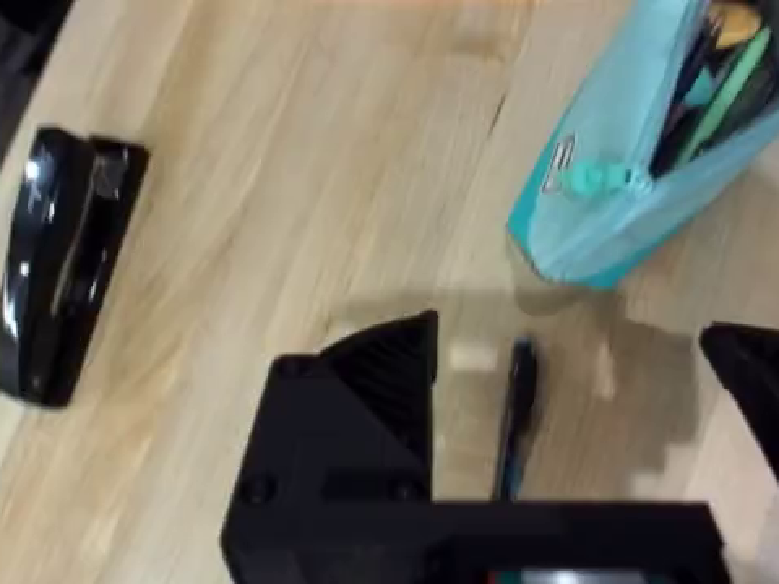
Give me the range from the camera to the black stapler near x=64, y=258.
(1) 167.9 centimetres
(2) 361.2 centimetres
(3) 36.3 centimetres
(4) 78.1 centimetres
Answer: 3
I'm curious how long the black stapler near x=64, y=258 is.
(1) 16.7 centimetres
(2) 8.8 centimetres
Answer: 1
